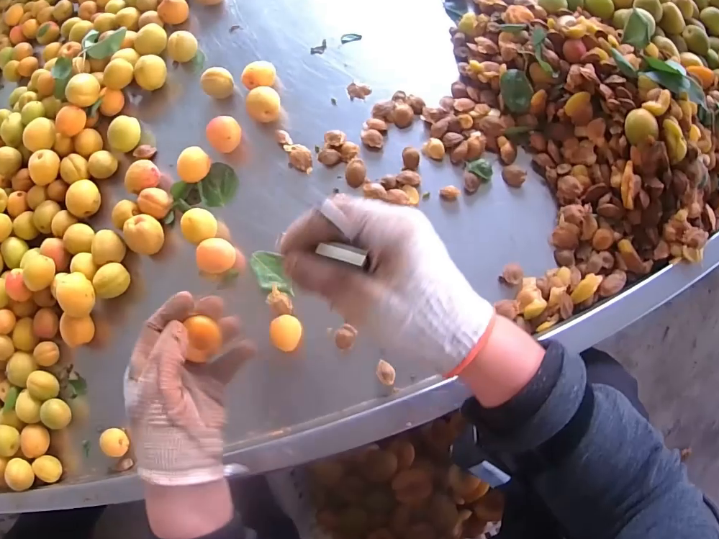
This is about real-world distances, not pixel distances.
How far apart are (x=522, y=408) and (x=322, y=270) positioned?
151mm

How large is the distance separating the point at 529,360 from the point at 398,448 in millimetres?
349

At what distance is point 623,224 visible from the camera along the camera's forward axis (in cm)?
38.7

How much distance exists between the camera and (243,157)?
46.9cm

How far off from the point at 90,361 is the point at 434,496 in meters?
0.457

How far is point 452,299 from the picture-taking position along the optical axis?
24.3cm

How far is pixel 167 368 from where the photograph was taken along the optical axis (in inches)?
10.28

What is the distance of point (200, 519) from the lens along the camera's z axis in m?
0.258

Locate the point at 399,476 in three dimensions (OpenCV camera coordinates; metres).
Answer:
(0.062, 0.269, 0.537)

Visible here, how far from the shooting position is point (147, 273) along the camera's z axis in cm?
45.2

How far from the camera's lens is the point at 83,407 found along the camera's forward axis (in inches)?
16.61

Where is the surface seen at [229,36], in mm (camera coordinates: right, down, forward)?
(-160, -312, 512)

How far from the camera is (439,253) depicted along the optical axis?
25.7cm

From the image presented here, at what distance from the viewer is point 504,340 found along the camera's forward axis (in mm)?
249

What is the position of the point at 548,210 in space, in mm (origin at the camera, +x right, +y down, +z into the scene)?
(208, -62, 450)
